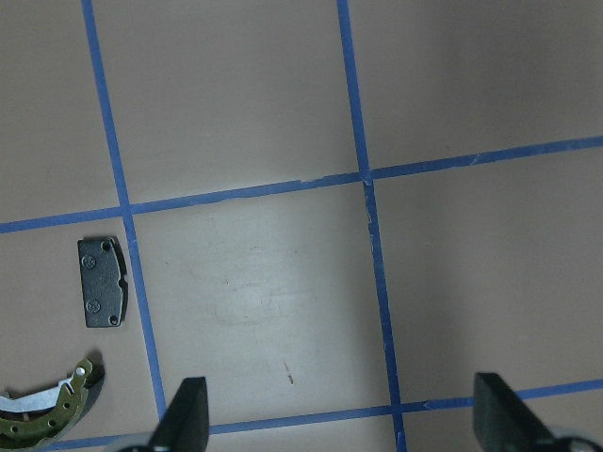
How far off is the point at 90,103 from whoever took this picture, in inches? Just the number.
16.8
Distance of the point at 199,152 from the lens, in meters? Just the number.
0.428
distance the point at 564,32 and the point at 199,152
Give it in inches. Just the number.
14.2
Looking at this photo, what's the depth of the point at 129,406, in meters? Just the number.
0.460
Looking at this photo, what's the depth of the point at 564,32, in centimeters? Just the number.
40.1
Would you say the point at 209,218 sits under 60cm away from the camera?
Yes.
